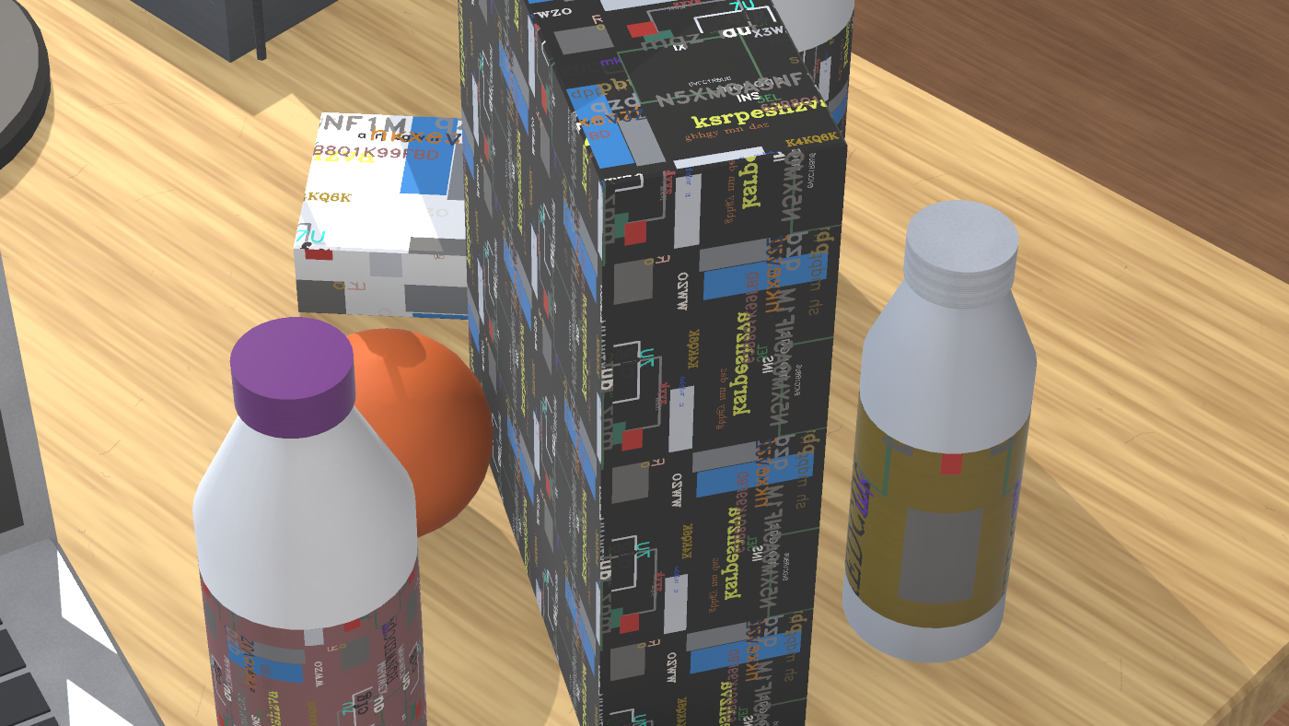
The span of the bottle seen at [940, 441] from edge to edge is 0.047 m.
